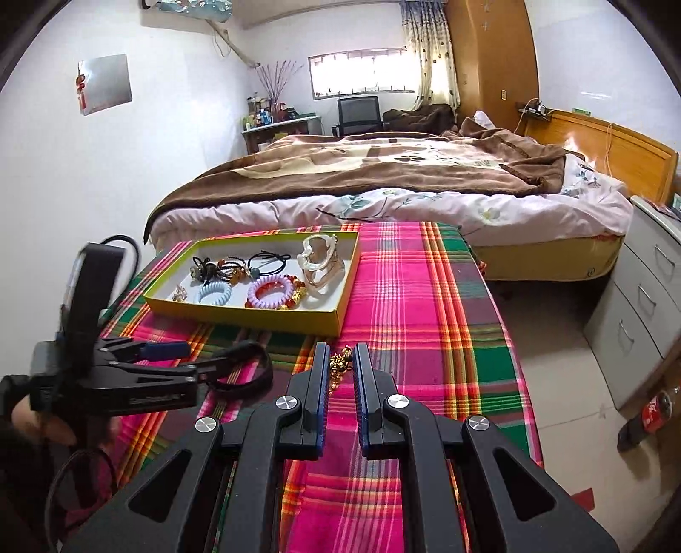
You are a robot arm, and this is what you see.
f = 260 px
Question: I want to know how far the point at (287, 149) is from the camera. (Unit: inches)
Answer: 46.6

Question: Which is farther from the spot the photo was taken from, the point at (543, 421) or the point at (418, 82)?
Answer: point at (418, 82)

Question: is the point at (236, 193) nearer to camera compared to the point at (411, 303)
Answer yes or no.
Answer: No.

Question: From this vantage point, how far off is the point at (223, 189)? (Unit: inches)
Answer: 33.7

